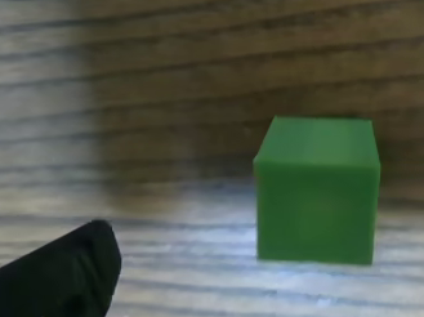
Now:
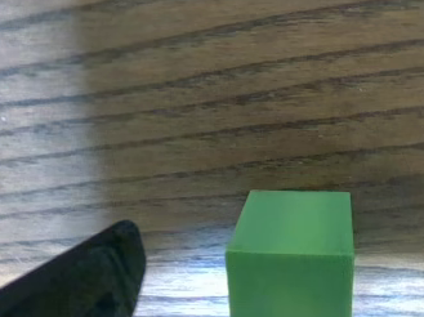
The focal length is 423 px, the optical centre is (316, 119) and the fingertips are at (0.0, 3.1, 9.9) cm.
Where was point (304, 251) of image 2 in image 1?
[332, 162]
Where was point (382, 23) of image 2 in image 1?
out of view
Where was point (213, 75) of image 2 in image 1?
out of view
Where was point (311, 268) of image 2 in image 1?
[337, 178]
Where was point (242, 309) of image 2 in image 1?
[269, 219]
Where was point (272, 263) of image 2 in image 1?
[300, 172]
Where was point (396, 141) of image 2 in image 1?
[419, 70]
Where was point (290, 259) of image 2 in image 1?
[318, 169]
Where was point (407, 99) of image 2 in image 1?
out of view
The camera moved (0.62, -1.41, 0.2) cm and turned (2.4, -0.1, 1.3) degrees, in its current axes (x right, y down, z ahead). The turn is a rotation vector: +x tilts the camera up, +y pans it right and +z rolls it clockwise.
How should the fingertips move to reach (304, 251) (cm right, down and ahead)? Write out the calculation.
Same point in image 1: (332, 162)
Lens distortion: small
With the camera's turn undone = (332, 162) rotated by (-2.4, 0.1, -1.3) degrees = (334, 180)
Shift in y = 180 - 251 = -71 px
Pixels from centre = 180 - 119 = 61 px
Depth = (focal length · move down - pixels from centre · move ahead) / shift = (423 · (-1.41) - 61 · 0.2) / (-71) = (-596.43 - 12.2) / (-71) = -608.63 / (-71) = 8.6 cm
Right of the camera = (x - centre x) · depth / focal length = (304 - 316) · 8.6 / 423 = -0.2 cm
Down from the camera = (y - centre y) · depth / focal length = (251 - 119) · 8.6 / 423 = 2.7 cm
From the fingertips = (right, down, depth) - fingertips = (-0.2, 2.7, 8.6) - (0.0, 3.1, 9.9) = (-0.2, -0.4, -1.3) cm
If I closed now, would that point be between the fingertips? yes
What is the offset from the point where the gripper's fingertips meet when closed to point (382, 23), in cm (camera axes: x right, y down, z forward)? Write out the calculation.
Same point in image 1: out of view, so can't triangulate
Depth by eye ≈ 9.8 cm
Right of the camera = (x - centre x) · depth / focal length = (382 - 316) · 9.8 / 423 = 1.5 cm
Down from the camera = (y - centre y) · depth / focal length = (23 - 119) · 9.8 / 423 = -2.2 cm
From the fingertips = (right, down, depth) - fingertips = (1.5, -2.2, 9.8) - (0.0, 3.1, 9.9) = (1.5, -5.3, -0.1) cm
If I closed now, would that point be between the fingertips? no
